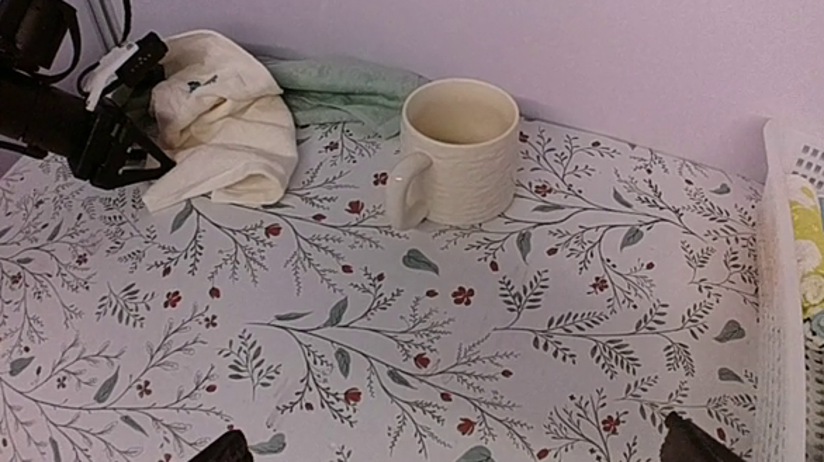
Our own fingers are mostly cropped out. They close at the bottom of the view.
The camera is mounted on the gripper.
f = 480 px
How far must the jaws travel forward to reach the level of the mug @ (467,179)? Something like 27.0 cm.
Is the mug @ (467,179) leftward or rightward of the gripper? Right, judging by the image.
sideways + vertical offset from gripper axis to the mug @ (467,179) Move the gripper 1.1 cm to the right and 4.0 cm down.
